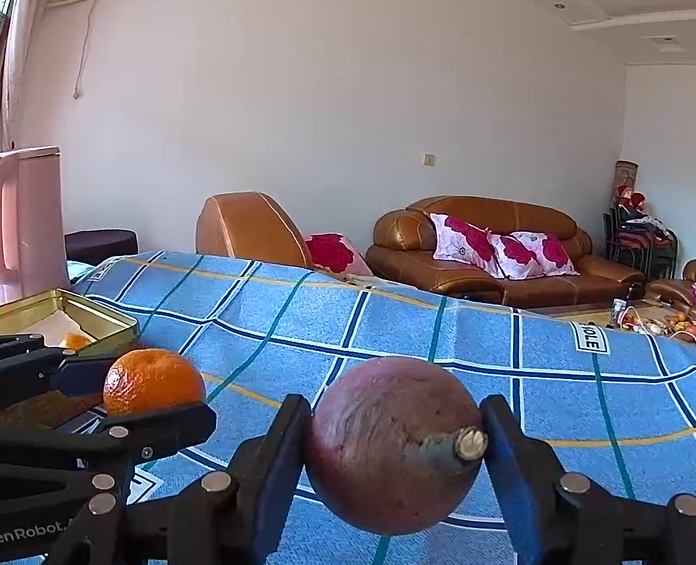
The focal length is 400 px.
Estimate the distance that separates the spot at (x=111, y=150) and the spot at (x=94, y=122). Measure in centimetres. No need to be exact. About 23cm
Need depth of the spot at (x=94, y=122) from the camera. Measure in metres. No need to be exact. About 2.02m
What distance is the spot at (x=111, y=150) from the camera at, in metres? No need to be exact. About 2.11m
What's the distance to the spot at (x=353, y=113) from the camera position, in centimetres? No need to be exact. About 259cm
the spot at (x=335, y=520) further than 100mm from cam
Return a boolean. True
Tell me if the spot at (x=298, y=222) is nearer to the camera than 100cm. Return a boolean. False
